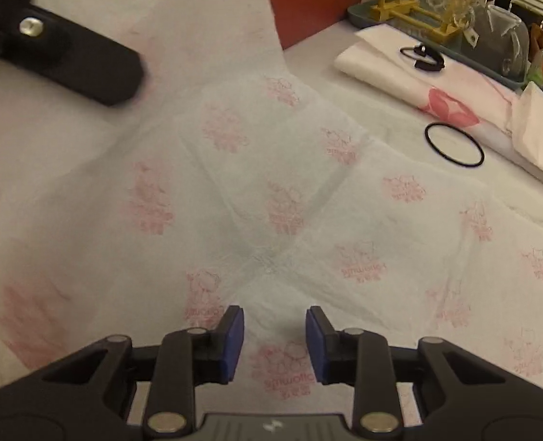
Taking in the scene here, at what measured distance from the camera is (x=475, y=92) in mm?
310

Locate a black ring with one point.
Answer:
(454,146)

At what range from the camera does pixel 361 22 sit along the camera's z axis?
1.311 feet

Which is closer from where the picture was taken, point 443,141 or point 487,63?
point 443,141

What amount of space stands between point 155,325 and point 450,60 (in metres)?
0.391

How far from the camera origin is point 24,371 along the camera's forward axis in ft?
0.477

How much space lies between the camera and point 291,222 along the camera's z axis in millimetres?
194

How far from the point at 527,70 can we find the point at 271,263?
1.380 feet

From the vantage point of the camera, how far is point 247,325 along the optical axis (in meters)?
0.151

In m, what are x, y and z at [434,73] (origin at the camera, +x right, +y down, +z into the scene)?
(0.164, -0.151, 0.316)

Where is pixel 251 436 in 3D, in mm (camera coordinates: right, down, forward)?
(-3, 36, 52)

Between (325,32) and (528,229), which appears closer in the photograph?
(528,229)

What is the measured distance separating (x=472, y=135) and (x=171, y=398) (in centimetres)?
30.3

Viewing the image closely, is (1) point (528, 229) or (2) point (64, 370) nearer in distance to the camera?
(2) point (64, 370)

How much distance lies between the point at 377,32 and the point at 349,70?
0.083 m

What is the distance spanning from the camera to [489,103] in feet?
0.993

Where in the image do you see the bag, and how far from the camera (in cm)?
(280, 206), 19.8 cm

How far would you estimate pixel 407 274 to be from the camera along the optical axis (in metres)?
0.184

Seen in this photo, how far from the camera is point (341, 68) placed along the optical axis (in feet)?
1.020
